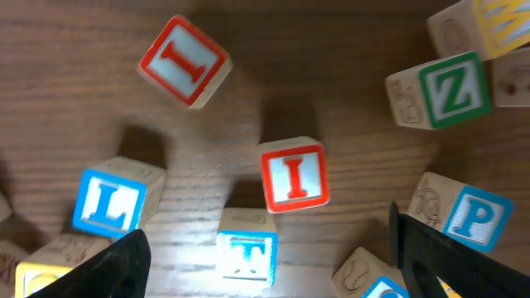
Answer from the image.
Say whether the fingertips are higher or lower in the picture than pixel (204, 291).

Higher

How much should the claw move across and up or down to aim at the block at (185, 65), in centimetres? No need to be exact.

3 cm to the left / 6 cm up

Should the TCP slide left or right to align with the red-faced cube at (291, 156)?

Right

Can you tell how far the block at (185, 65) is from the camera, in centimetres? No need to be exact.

About 12 cm

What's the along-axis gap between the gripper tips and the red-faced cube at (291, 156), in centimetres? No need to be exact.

About 4 cm

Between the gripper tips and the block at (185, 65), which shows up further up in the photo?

The block at (185, 65)

